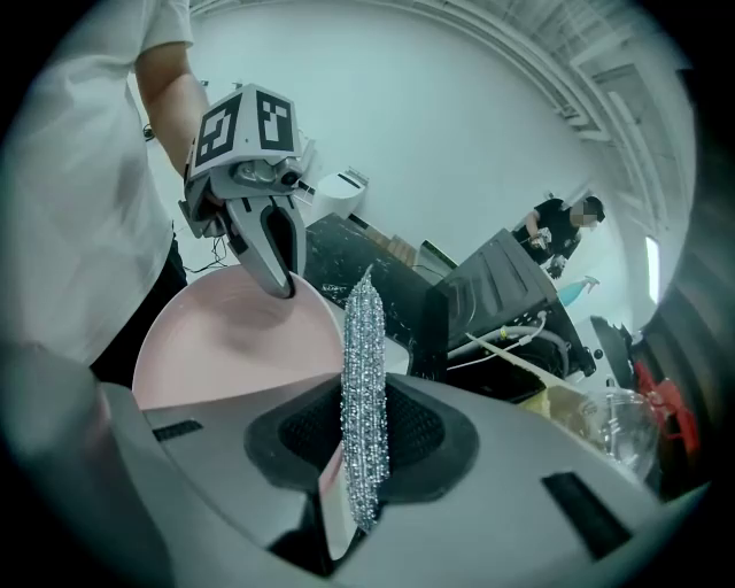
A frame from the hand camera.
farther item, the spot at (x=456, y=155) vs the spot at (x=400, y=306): The spot at (x=456, y=155).
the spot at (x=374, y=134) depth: 150 centimetres.
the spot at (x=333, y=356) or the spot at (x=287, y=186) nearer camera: The spot at (x=333, y=356).
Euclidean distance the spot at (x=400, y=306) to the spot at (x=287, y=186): 36 centimetres.
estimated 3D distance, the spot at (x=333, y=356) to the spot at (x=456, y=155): 210 centimetres.
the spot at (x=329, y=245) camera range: 44 centimetres.
